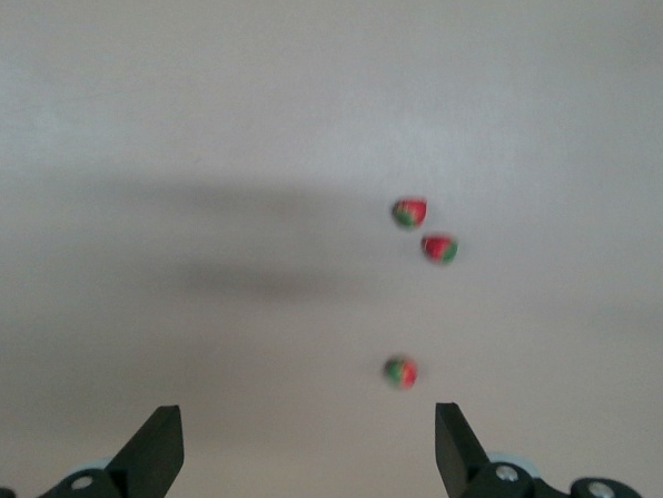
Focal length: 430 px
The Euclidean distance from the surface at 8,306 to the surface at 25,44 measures 28.8 cm.
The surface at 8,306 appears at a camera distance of 49.6 cm.
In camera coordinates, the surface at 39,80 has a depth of 45.3 cm.
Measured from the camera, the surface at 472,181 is 45.8 cm away.
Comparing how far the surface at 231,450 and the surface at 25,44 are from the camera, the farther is the surface at 231,450.
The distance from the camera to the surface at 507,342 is 48.7 cm.
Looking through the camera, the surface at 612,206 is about 45.7 cm away.
